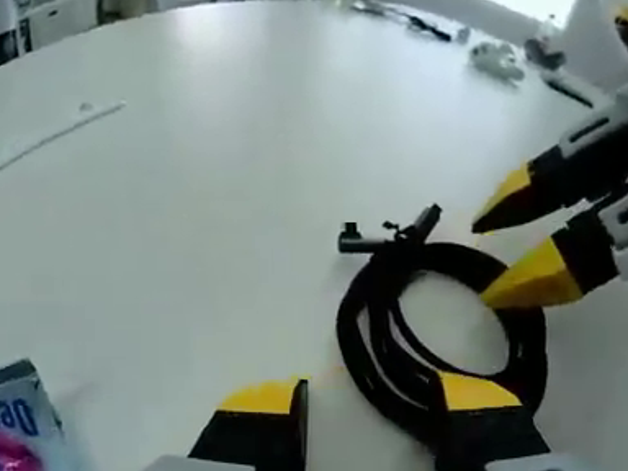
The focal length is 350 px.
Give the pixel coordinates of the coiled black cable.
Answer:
(442, 337)

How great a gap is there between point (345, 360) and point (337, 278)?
47 millimetres

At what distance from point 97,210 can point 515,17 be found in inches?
87.57

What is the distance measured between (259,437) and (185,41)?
593 millimetres

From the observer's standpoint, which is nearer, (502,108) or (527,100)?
(502,108)

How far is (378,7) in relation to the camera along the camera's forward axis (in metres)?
0.998

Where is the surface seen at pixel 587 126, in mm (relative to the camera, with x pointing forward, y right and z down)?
(130, 139, -57)

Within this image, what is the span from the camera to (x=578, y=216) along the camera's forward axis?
11.6cm

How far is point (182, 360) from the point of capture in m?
0.135

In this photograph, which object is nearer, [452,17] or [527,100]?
[527,100]

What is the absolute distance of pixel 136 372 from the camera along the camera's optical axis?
0.418ft

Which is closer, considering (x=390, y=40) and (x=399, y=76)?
(x=399, y=76)

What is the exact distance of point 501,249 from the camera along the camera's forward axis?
8.05 inches

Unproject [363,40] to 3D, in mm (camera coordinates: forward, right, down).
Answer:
(590, 87, -378)

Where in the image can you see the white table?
(161, 190)

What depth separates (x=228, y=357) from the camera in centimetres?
13.9

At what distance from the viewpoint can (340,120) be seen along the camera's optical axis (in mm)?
308

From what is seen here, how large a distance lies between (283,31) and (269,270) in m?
0.563

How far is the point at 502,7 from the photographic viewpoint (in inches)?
59.09
